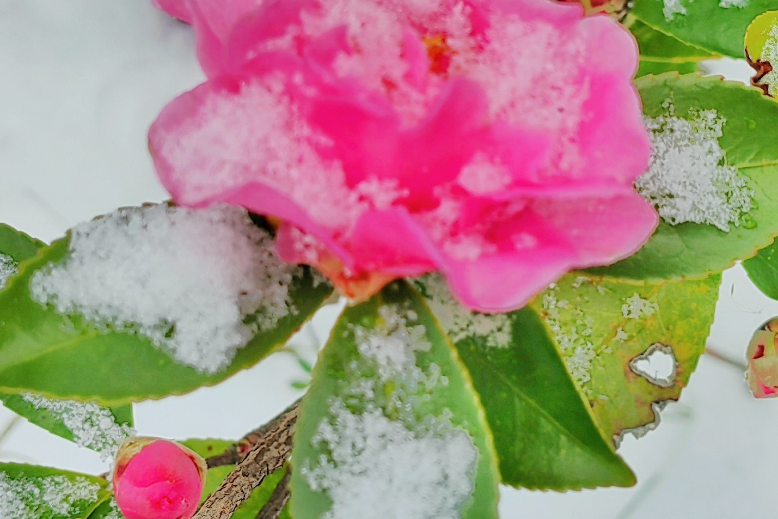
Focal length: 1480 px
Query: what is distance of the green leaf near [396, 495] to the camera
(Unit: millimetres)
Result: 187 millimetres
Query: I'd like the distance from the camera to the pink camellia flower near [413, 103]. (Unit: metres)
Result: 0.18 metres
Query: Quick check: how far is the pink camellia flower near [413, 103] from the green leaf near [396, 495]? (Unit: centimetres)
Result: 5 centimetres
